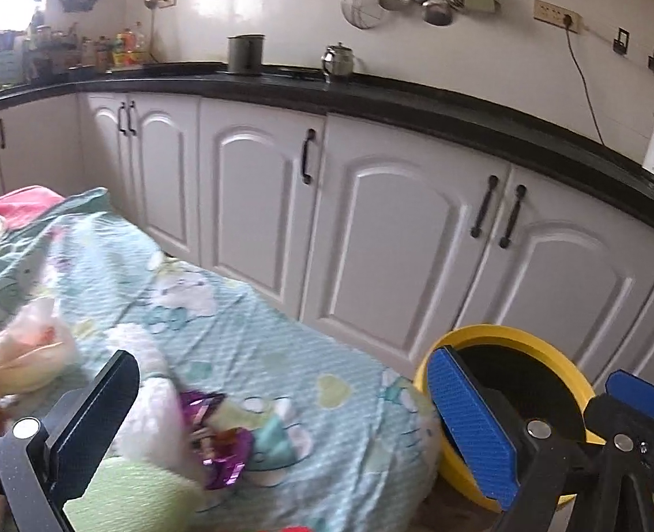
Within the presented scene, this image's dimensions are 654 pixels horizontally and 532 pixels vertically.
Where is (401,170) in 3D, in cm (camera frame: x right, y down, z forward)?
(15.5, -19.1, 69.5)

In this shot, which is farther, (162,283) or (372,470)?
(162,283)

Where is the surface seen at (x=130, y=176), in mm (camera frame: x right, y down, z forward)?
(-740, -343, 1171)

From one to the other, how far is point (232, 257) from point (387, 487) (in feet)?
3.042

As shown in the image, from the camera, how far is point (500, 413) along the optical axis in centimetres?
7.9

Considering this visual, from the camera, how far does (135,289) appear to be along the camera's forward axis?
0.335m

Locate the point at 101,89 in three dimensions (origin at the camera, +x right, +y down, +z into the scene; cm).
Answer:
(-85.2, -69.0, 104.8)

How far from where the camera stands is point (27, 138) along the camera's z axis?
3.301 ft

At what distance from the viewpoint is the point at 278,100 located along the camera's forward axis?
2.442 ft

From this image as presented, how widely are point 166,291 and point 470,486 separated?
35.6 cm

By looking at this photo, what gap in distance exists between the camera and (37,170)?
3.624 feet

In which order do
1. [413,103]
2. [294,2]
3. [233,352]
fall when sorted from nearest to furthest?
[233,352] → [413,103] → [294,2]

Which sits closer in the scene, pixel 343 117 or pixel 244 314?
pixel 244 314

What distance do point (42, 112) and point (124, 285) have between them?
1358 millimetres

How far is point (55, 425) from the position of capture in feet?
0.196

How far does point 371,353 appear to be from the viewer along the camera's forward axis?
36.75 inches

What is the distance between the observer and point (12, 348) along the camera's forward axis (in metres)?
0.183

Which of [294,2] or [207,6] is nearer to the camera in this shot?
[294,2]

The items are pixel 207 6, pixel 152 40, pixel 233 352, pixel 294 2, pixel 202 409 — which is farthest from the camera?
pixel 152 40

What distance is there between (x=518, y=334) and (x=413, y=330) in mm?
394

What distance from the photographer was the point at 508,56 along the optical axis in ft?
2.954

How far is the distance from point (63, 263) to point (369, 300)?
2.225ft

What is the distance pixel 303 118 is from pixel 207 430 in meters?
0.700
